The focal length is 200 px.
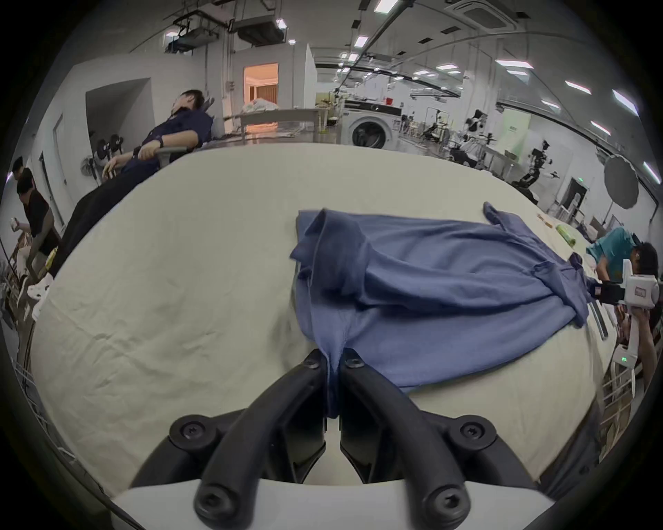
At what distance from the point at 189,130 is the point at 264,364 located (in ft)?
4.174

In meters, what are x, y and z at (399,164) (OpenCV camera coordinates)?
(0.247, -0.370, 0.631)

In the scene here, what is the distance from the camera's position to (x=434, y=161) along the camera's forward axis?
0.784 meters

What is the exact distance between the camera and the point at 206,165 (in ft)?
1.821

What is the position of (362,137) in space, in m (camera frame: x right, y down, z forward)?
(0.315, -1.326, 1.734)

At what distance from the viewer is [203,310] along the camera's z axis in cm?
18.6

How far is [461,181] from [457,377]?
2.455 feet

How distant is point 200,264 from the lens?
23.2cm

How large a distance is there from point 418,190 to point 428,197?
0.131 feet

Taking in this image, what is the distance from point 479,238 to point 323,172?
40.8 cm

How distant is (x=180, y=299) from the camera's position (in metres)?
0.190

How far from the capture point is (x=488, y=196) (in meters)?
0.555

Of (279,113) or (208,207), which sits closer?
(208,207)

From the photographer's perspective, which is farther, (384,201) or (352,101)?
(352,101)

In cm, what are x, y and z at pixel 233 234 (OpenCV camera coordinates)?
(-15.6, -5.0, 28.2)

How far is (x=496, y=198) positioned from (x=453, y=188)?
0.250m

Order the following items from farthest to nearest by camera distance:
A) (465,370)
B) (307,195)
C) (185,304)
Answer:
(307,195)
(185,304)
(465,370)

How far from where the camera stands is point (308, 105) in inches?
202.01

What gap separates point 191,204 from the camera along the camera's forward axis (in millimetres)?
346

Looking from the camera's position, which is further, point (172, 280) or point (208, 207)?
point (208, 207)

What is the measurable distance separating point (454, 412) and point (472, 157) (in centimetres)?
544.6

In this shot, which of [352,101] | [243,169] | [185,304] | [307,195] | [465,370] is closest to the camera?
[465,370]

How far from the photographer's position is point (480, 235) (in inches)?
11.69
